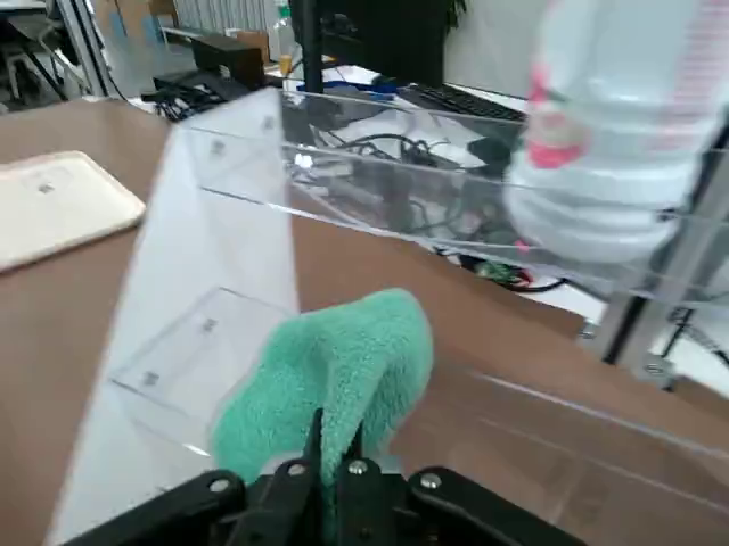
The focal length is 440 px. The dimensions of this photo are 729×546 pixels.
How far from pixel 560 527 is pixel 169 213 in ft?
0.94

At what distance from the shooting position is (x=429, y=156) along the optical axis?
23.3 centimetres

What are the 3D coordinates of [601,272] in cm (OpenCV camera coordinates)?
(9.1, -0.1, 17.0)

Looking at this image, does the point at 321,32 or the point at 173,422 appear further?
the point at 321,32

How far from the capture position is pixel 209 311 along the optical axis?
24.9 centimetres

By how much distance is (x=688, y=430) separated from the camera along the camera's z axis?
1.047 ft

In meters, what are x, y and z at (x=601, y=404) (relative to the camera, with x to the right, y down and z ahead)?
(0.181, 0.099, 0.335)

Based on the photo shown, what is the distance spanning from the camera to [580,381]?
352mm

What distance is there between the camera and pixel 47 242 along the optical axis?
504 mm

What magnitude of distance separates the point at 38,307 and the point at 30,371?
0.289 feet

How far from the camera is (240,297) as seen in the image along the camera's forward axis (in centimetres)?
27.2

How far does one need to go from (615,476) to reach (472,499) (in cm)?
26.1

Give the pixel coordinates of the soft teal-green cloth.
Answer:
(342, 369)

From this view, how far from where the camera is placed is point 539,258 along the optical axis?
17.4cm

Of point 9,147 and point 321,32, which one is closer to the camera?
point 9,147

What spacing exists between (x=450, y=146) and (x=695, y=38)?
114 millimetres

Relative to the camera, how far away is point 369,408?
0.471ft

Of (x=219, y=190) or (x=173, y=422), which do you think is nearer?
(x=219, y=190)
